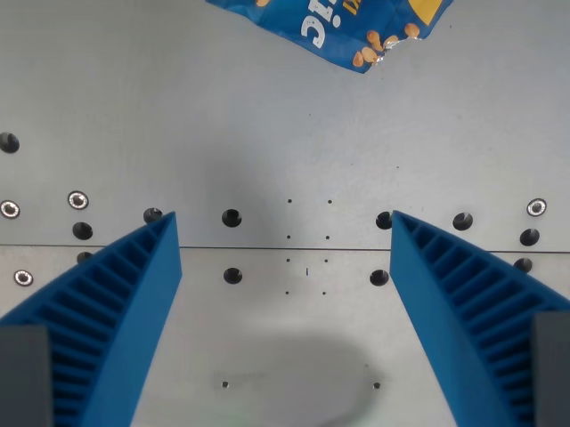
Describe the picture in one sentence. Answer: A blue snack bag with yellow and white print lies at the top edge of a grey metal surface dotted with holes, with blue gripper fingers at both sides.
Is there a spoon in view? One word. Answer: No
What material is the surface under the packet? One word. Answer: Metal
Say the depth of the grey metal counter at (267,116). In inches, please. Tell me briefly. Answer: Roughly 17.7 inches from the viewpoint.
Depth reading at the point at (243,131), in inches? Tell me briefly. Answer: It's roughly 17.9 inches from the lens.
